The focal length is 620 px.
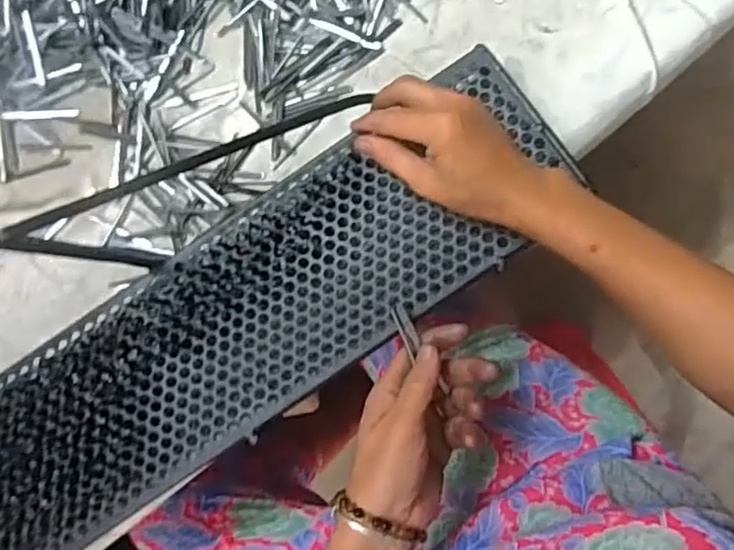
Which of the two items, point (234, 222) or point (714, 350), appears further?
point (234, 222)

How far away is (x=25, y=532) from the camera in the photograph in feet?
1.607

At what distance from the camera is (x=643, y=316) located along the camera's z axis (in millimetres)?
387

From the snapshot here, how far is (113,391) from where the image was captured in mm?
480

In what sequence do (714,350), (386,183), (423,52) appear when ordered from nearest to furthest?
(714,350) → (386,183) → (423,52)

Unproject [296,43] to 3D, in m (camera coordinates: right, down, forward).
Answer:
(-0.062, -0.209, 0.534)

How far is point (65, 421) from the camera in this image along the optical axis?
48.3 centimetres

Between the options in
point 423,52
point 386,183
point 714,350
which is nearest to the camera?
point 714,350

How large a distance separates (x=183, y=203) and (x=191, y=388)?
0.541 feet

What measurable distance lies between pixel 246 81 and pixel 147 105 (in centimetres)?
9.2

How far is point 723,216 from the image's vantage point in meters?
1.061

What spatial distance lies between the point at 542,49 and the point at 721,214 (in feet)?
2.476

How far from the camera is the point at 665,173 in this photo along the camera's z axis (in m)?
1.095

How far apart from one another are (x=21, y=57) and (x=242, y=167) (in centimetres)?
23.7

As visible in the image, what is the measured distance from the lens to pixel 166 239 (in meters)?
0.560

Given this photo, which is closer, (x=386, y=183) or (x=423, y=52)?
(x=386, y=183)

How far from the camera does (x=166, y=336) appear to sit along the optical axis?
48.0cm

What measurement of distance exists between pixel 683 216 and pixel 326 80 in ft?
2.771

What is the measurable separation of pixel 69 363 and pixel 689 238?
3.369ft

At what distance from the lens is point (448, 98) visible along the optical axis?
1.246 ft

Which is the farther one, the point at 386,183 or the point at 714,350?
the point at 386,183

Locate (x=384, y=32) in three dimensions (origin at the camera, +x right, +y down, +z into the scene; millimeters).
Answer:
(16, -216, 520)

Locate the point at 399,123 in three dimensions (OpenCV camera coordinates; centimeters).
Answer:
(2.3, -10.4, 40.3)
